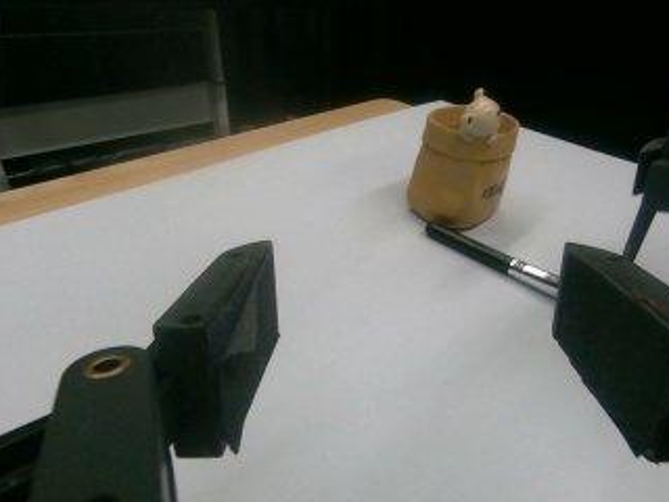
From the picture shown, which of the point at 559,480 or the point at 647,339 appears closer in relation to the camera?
the point at 647,339

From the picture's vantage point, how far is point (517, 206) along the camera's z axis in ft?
1.294

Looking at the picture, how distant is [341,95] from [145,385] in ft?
5.215

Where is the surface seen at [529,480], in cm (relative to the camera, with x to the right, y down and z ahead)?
(8.6, 10.1, 19.2)

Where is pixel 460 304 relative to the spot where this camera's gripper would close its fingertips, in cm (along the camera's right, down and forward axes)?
(6.2, 2.7, 17.4)

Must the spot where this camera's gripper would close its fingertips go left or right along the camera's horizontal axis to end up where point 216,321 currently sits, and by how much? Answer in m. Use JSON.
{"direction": "left", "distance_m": 0.037}

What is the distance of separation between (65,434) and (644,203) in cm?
21.5

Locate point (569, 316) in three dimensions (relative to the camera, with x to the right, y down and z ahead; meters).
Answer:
(0.050, 0.014, 0.092)

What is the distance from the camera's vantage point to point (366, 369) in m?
0.241

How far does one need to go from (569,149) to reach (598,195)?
0.120 meters

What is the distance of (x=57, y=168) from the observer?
1.603 meters

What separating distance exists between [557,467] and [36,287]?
0.304 m

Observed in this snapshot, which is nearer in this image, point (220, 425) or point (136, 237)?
point (220, 425)

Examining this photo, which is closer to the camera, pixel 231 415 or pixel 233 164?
pixel 231 415

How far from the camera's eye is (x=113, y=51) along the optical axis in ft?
4.939

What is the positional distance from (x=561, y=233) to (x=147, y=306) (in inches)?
12.27

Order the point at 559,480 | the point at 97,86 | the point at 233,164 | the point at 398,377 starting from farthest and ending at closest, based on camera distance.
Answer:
1. the point at 97,86
2. the point at 233,164
3. the point at 398,377
4. the point at 559,480

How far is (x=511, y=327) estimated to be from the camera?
27.0 centimetres

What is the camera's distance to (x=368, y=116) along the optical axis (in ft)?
2.067

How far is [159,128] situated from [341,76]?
0.698 meters

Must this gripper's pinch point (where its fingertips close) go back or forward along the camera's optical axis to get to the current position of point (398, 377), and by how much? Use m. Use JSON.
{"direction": "forward", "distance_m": 0.125}

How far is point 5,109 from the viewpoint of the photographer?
1.406m

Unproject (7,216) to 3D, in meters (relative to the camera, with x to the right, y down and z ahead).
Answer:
(-0.263, -0.028, 0.388)

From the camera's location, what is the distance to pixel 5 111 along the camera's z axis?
140.5 centimetres

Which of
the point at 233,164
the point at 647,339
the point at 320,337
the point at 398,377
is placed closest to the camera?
the point at 647,339

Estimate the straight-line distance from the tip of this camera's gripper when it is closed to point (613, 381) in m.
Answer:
0.049

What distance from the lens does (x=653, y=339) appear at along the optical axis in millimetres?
67
